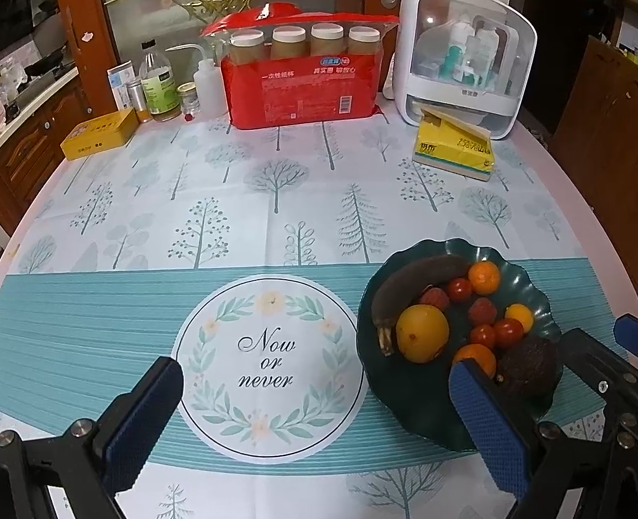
In this image, which is closer: the spot at (116, 43) or the spot at (162, 515)?
a. the spot at (162, 515)
b. the spot at (116, 43)
Answer: a
Need depth of the avocado at (528, 365) from the camera.
a. 0.238 metres
b. 0.160 metres
c. 0.107 metres
Answer: a
Compared with the spot at (122, 140), is the spot at (58, 366) farther from the camera?
a. Yes
b. No
Answer: b
Identify the one closer to the camera: the spot at (171, 371) or the spot at (298, 404).
a. the spot at (298, 404)
b. the spot at (171, 371)
Answer: b
Report the point-to-point distance between the spot at (298, 404) and the avocado at (528, 365).
a. 0.221 metres
b. 0.364 metres
c. 0.981 metres
d. 0.597 metres
Answer: a
Camera distance of the spot at (88, 436)?
a. 0.058 metres
b. 0.011 metres
c. 0.033 metres
d. 0.019 metres
Answer: a
